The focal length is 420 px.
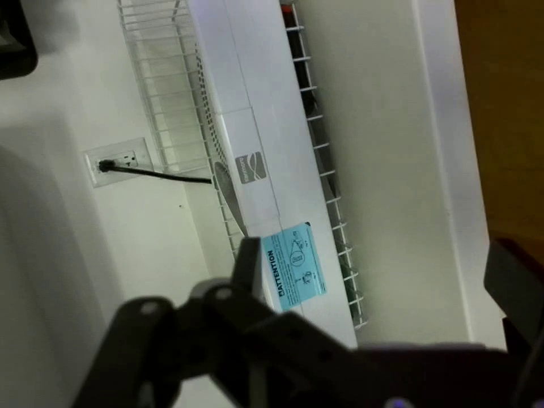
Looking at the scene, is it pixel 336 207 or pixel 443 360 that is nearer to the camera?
pixel 443 360

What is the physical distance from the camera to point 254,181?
1.545ft

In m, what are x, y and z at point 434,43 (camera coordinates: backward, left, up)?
(-0.324, -0.129, 0.127)

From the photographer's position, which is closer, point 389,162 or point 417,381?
point 417,381

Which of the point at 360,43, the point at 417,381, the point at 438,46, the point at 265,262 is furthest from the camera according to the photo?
the point at 265,262

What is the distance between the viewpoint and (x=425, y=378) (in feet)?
0.28

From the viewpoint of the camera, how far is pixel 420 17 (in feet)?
1.04

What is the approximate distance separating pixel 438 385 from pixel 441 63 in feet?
1.00

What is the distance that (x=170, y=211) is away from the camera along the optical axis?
901 mm

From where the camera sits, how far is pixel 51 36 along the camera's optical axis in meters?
0.80

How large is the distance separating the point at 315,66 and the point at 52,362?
0.72 meters

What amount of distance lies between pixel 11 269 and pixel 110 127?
12.35 inches

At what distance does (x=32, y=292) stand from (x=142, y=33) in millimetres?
543

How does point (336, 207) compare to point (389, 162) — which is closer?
point (389, 162)

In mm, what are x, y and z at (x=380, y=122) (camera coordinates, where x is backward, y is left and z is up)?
(-402, -106, 80)

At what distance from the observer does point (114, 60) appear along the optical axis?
32.89 inches

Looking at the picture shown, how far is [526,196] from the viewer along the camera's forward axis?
1.525 feet

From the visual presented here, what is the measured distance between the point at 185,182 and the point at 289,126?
46.8cm

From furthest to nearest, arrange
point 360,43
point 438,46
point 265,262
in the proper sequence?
1. point 265,262
2. point 360,43
3. point 438,46

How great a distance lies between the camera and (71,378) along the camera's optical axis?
0.88 meters

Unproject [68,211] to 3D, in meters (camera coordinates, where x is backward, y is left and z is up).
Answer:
(-0.841, 0.398, -0.014)

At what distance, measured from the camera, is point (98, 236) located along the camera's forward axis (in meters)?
0.86

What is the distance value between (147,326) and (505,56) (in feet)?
1.58
